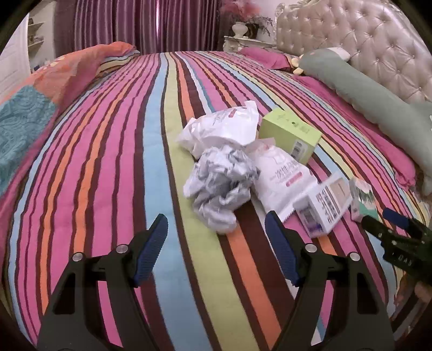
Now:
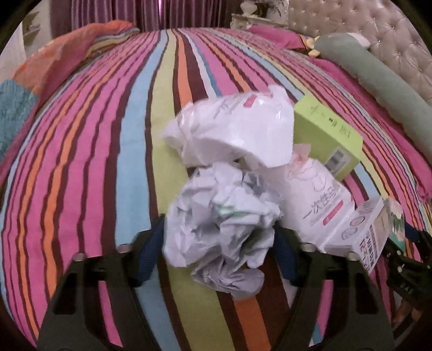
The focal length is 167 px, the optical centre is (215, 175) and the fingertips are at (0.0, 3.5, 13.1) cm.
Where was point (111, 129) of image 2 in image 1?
[134, 135]
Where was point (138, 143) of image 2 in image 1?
[157, 144]
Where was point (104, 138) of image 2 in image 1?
[129, 141]
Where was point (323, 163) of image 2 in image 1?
[287, 151]
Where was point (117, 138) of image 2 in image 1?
[140, 141]
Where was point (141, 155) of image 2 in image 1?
[160, 151]
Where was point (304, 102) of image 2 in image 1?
[274, 112]
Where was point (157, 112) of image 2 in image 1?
[170, 124]
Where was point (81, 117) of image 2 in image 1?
[106, 125]
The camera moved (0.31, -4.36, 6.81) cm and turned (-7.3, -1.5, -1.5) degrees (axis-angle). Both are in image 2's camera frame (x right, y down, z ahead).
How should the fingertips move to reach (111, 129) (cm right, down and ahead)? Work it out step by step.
In image 1: (134, 135)
Lens distortion: too large to triangulate
Depth ≈ 16.7 cm
Right of the camera ≈ -12.6 cm
Down from the camera ≈ -5.6 cm
From the fingertips = (right, down, depth) − fingertips = (-12.6, -5.6, 16.7) − (0.0, 3.5, 13.1) = (-12.6, -9.1, 3.6) cm
Is that point where the fingertips would close? no
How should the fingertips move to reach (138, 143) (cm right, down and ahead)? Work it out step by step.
In image 1: (157, 144)
Lens distortion: too large to triangulate
Depth ≈ 15.8 cm
Right of the camera ≈ -8.1 cm
Down from the camera ≈ -3.4 cm
From the fingertips = (right, down, depth) − fingertips = (-8.1, -3.4, 15.8) − (0.0, 3.5, 13.1) = (-8.1, -6.9, 2.7) cm
Is that point where the fingertips would close? no
